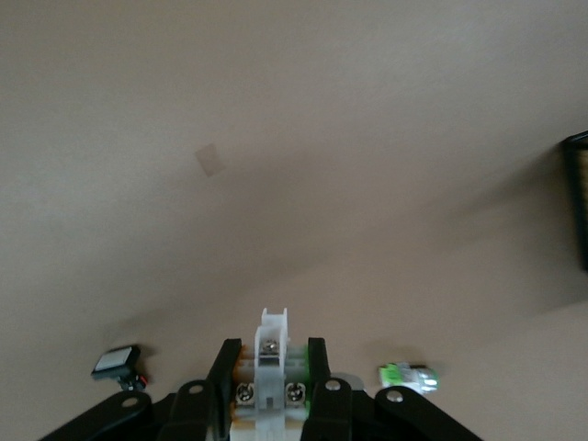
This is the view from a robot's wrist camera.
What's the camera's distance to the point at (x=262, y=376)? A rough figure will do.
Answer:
The depth is 13 centimeters.
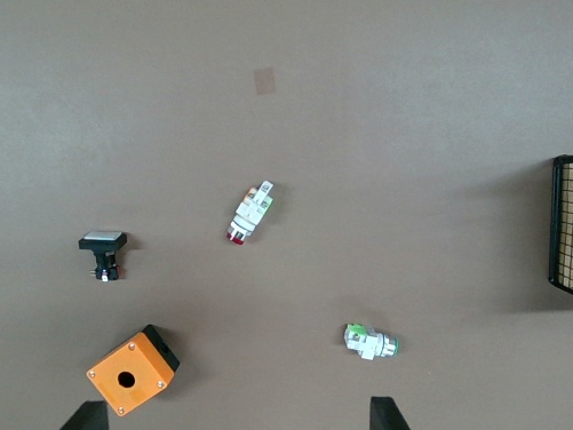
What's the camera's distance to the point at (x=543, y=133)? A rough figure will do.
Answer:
The depth is 54 centimeters.
